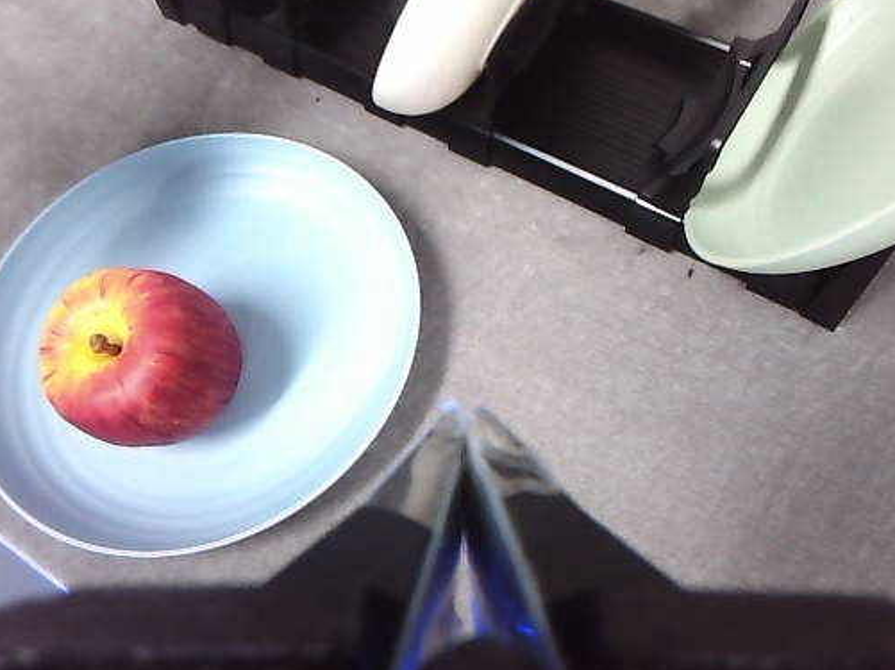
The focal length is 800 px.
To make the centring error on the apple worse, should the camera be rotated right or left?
Right.

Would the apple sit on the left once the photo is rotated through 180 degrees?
No.

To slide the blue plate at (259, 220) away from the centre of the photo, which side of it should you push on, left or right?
Right.

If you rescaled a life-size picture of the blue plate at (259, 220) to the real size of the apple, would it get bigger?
No.

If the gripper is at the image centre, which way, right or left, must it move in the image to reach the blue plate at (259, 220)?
Left.

